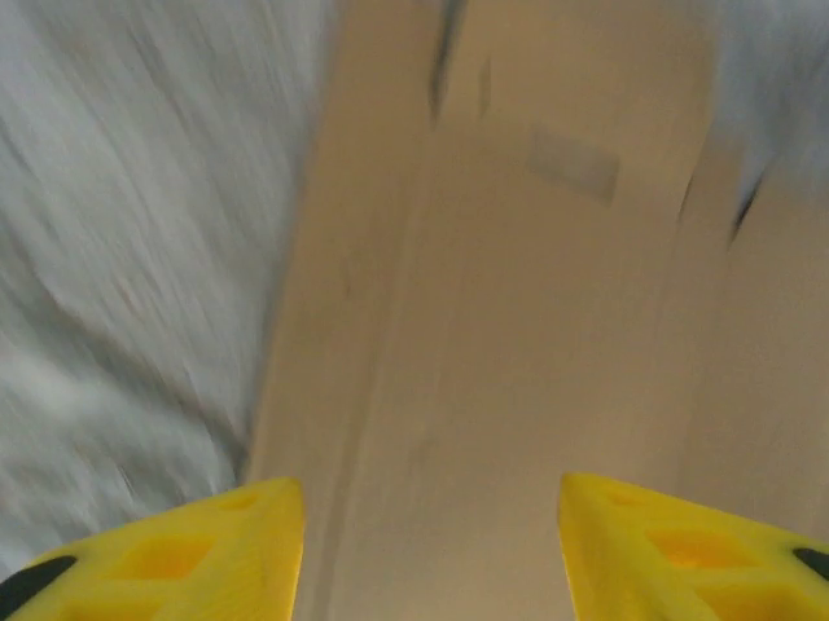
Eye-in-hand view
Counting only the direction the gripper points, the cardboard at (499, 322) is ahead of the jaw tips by 151 mm.
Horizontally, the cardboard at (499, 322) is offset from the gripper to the right.
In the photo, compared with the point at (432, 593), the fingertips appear higher.
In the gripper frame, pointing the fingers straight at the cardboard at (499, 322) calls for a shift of 35 mm to the right and 39 mm down.
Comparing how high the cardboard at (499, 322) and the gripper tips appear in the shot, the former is higher.
